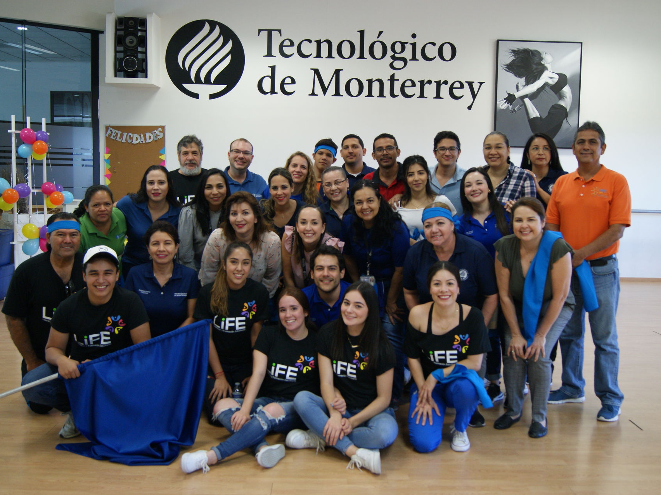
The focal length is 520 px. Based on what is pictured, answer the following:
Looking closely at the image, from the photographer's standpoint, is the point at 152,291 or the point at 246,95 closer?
the point at 152,291

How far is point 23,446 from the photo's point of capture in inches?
107

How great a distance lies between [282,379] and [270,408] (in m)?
0.20

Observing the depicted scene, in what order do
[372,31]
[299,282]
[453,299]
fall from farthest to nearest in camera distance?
[372,31], [299,282], [453,299]

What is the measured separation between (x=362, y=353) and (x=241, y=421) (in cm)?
71

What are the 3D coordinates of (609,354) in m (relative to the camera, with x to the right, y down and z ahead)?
(1.66, 0.64, 3.08)

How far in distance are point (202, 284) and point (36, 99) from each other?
5.47 metres

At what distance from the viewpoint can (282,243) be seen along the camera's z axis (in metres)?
3.39

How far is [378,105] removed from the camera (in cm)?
719

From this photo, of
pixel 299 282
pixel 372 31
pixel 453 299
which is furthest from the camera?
pixel 372 31

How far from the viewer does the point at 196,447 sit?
2729 mm

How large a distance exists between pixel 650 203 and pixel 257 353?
7.04 meters

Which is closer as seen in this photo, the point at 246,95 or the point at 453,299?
the point at 453,299

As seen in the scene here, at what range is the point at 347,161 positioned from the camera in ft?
14.3

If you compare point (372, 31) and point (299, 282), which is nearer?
point (299, 282)

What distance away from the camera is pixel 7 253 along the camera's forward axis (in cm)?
631

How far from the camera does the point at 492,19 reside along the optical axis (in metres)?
7.11

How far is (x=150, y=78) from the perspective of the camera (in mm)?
6822

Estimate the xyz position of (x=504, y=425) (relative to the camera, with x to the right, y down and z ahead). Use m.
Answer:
(1.00, 1.03, 2.98)

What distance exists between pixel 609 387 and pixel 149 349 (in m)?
2.65

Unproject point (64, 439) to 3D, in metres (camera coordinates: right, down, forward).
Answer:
(-1.43, 1.03, 2.82)

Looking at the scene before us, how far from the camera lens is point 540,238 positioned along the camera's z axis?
289 centimetres

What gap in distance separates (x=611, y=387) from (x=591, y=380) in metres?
0.73
